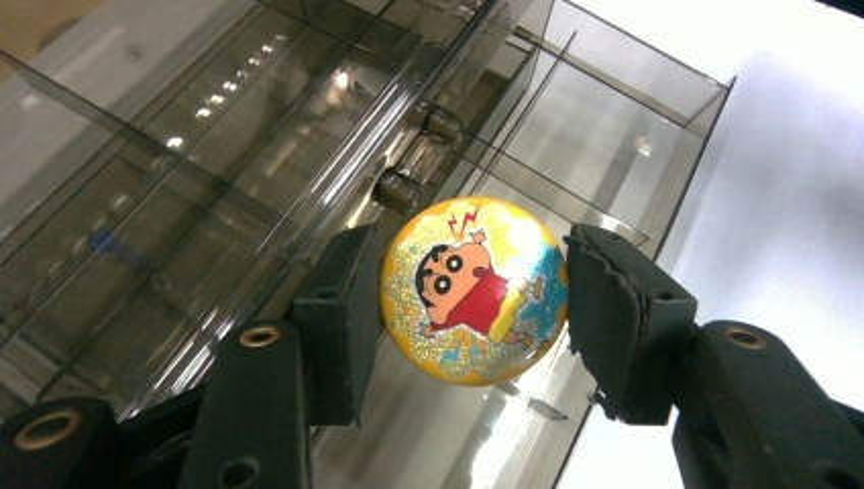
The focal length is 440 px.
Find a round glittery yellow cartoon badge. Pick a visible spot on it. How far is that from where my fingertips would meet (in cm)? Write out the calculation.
Where the fingertips would meet: pixel (469, 274), depth ≈ 11.4 cm
Round glittery yellow cartoon badge: pixel (471, 272), depth ≈ 8.7 cm
Forward = object depth − fingertip depth = 8.7 − 11.4 = -2.7 cm
Right of the fingertips ≈ -0.2 cm
Down from the fingertips ≈ -0.2 cm
Straight-line distance = √(forward² + right² + down²) = √((-2.7)² + (-0.2)² + (-0.2)²) = 2.7 cm
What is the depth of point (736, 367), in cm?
6.0
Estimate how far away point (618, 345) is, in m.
0.075
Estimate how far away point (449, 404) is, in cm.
18.3
